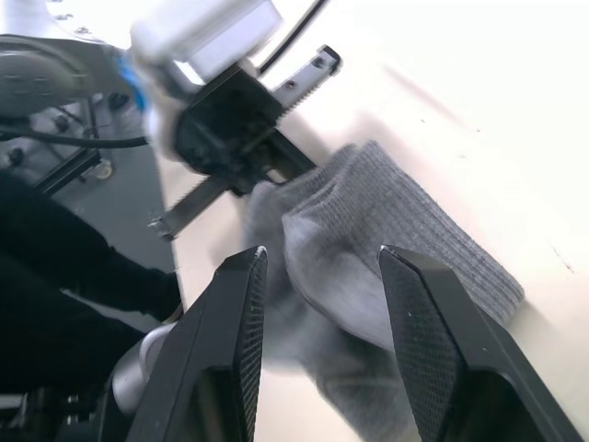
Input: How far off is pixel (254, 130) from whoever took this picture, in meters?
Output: 0.155 meters
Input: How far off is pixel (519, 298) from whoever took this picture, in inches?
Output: 5.2 inches
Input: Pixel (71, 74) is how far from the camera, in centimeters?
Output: 19.4 centimeters
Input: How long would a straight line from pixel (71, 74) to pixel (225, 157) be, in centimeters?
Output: 11.1 centimeters
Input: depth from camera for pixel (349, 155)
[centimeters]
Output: 14.2 centimeters
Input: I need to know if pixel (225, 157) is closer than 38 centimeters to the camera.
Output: Yes
